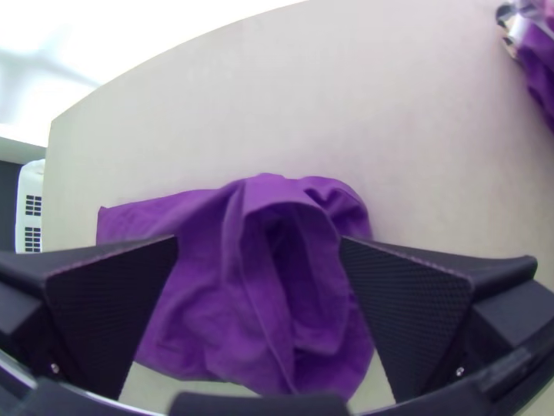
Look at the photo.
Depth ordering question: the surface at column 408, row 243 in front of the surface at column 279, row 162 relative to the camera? yes
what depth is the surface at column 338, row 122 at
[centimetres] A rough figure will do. 21 centimeters
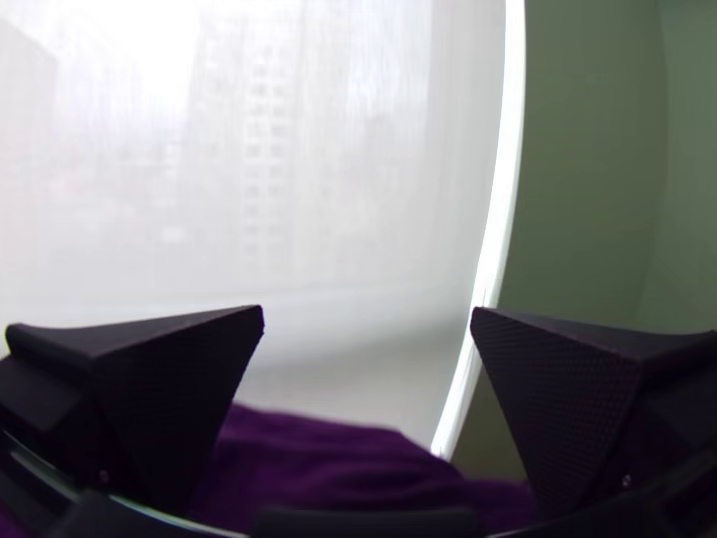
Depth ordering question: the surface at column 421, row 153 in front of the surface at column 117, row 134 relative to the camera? no
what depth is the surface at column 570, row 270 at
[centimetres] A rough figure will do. 57 centimeters
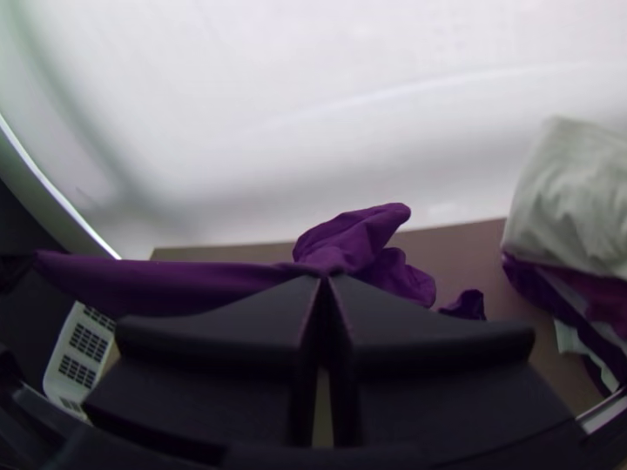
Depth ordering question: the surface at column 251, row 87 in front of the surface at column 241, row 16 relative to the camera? no
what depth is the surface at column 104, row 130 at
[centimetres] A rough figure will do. 54 centimeters
